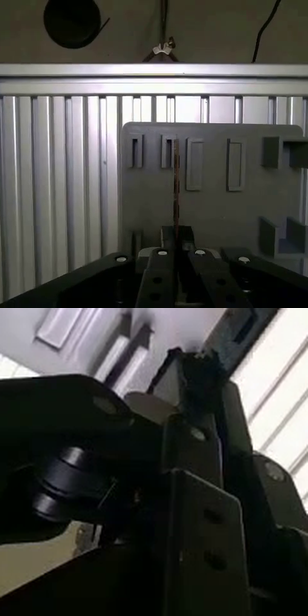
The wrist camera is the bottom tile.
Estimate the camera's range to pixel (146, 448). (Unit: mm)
I'd estimate 110 millimeters.

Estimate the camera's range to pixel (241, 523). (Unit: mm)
I'd estimate 96 millimeters.

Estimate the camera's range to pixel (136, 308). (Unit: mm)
I'd estimate 275 millimeters.

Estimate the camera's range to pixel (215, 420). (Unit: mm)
I'd estimate 140 millimeters.

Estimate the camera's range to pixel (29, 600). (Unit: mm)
I'd estimate 76 millimeters.

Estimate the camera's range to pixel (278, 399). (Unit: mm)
I'd estimate 309 millimeters.

